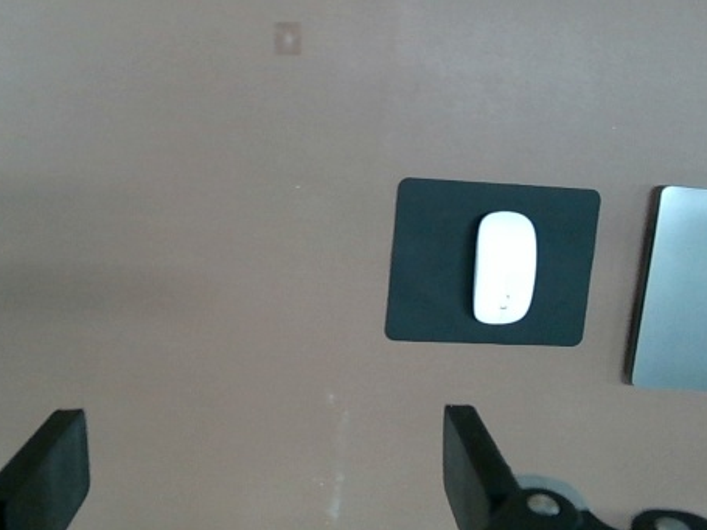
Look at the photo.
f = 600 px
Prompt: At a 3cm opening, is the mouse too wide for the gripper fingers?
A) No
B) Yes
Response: B

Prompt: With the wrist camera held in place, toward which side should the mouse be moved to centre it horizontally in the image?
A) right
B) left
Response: B

